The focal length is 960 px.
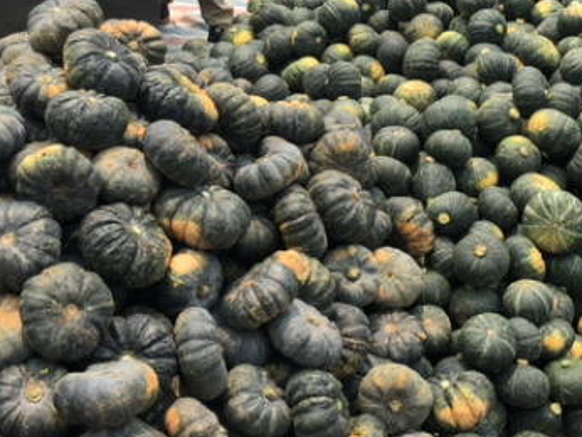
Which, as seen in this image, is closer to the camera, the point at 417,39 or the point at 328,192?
the point at 328,192

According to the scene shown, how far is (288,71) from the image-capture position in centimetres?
584

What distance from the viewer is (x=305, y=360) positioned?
396cm

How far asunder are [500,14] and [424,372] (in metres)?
2.65

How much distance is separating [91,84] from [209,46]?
8.33ft

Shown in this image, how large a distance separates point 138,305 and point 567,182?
2582mm

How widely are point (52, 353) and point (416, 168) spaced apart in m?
2.45

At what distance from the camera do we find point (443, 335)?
459cm

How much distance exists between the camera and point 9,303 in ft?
11.9

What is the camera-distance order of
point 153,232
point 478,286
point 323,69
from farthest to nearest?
point 323,69
point 478,286
point 153,232

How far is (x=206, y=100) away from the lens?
428 centimetres

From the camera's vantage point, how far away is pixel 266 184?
4.29m

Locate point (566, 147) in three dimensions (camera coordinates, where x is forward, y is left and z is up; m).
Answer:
(5.16, -1.48, 0.39)

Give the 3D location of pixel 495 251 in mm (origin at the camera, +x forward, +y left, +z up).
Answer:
(4732, -1003, -159)

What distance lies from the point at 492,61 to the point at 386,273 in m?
1.68

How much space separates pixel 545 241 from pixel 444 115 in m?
0.88

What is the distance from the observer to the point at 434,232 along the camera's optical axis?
496 cm

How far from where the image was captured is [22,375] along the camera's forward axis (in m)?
3.48

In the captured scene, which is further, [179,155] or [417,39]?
[417,39]

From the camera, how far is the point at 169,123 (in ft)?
13.4

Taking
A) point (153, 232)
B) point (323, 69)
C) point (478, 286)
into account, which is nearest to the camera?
point (153, 232)

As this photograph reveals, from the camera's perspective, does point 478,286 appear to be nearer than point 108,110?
No

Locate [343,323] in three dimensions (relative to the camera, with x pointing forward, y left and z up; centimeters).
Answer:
(426, -23, -46)
